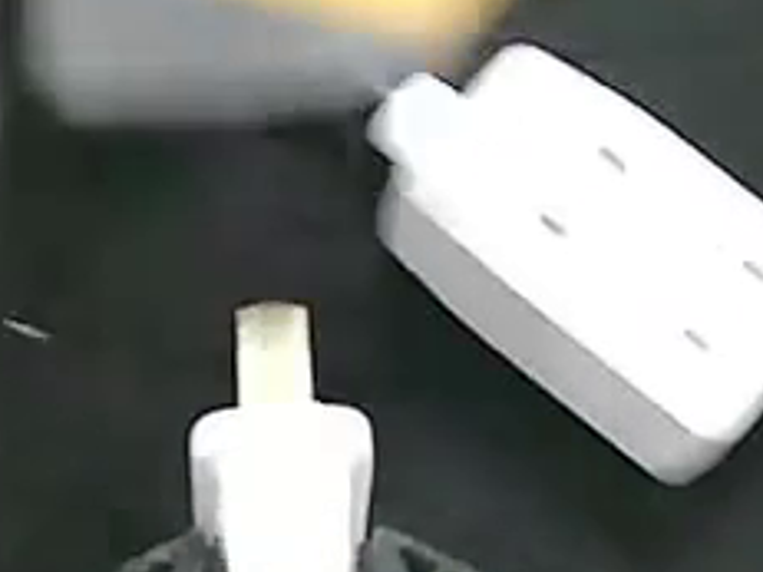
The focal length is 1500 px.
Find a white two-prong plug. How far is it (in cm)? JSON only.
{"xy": [279, 467], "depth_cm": 12.3}
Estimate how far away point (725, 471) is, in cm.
18.0
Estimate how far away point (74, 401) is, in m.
0.176
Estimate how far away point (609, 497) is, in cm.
17.8
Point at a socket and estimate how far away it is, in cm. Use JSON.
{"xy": [622, 256], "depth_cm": 16.7}
